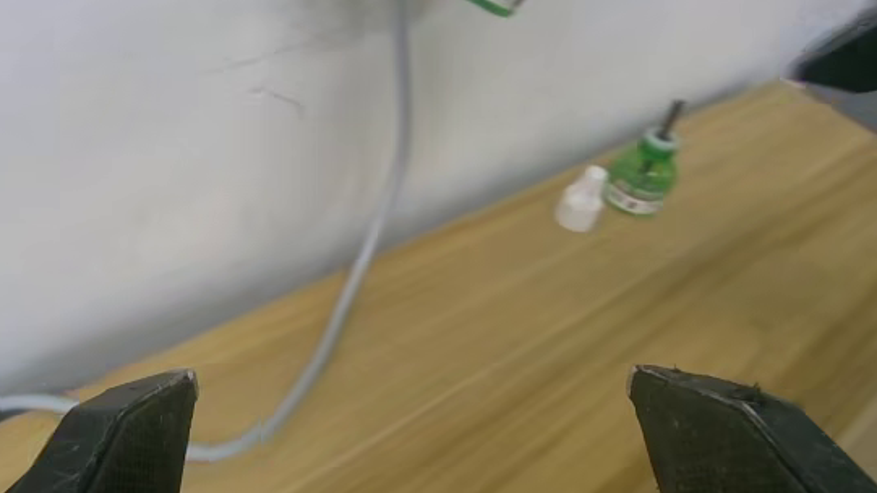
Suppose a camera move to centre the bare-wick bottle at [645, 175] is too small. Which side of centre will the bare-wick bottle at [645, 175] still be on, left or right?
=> Right.
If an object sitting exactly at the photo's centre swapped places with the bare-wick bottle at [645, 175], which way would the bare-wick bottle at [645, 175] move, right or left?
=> Left.
